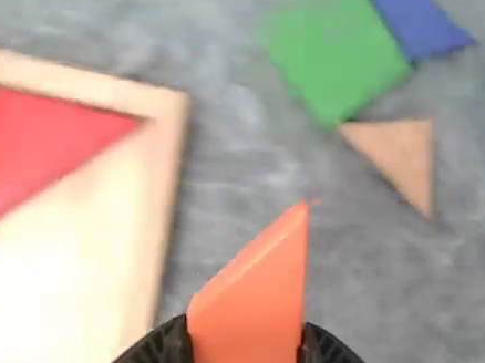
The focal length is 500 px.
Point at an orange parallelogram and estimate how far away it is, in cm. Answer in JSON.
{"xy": [246, 312], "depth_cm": 12.1}
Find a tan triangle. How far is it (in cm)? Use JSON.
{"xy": [395, 156], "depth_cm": 18.4}
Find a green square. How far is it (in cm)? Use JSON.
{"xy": [336, 48], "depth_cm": 16.7}
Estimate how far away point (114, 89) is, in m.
0.169
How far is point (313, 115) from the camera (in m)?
0.185
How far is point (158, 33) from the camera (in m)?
0.176
